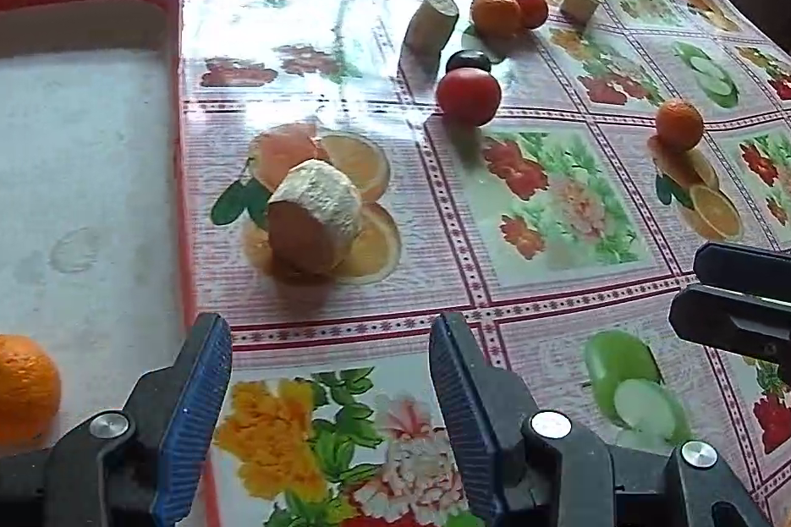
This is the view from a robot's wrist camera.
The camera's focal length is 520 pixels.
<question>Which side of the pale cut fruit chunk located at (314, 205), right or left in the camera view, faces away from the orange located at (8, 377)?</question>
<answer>right</answer>
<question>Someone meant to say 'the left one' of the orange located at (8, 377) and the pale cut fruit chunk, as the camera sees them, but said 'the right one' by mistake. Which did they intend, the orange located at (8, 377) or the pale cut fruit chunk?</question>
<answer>the orange</answer>
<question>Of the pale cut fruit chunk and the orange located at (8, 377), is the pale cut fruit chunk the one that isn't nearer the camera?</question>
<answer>yes</answer>
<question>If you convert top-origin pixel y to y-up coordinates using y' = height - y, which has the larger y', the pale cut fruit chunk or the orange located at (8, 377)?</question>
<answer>the pale cut fruit chunk</answer>
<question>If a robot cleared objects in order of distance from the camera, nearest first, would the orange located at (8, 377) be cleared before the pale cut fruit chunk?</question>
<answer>yes</answer>
